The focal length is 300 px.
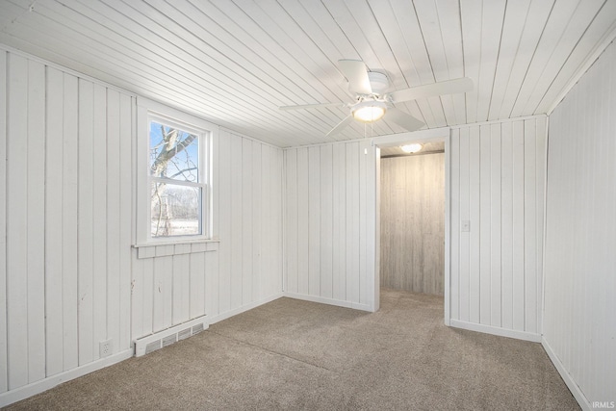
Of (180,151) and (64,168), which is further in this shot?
(180,151)

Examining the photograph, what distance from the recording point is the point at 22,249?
2.11m

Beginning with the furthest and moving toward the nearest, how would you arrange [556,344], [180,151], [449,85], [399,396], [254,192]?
[254,192] → [180,151] → [556,344] → [399,396] → [449,85]

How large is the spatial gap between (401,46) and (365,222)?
8.57 feet

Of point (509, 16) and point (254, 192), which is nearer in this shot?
point (509, 16)

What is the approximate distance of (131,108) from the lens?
2.78 meters

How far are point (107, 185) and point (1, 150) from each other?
27.3 inches

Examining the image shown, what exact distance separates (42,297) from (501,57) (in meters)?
3.63

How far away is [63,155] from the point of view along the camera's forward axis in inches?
91.7

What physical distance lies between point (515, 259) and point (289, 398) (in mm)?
2746

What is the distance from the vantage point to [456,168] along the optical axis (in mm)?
3617

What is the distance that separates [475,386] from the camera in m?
2.32

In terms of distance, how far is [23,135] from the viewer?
6.97ft

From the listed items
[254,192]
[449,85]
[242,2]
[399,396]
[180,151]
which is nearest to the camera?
[242,2]

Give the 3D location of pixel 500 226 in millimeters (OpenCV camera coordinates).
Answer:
(2131, 235, 3373)

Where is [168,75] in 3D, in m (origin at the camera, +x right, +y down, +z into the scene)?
(-1.10, -1.02, 2.40)

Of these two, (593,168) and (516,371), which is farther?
(516,371)

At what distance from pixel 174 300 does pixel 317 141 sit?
2766mm

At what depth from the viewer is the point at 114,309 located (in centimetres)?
262

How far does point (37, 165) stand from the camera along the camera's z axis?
86.3 inches

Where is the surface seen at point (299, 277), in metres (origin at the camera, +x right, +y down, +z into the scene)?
(-0.13, 1.12, 4.73)

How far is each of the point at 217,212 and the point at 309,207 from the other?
150 centimetres

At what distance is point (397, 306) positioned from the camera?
4.34m
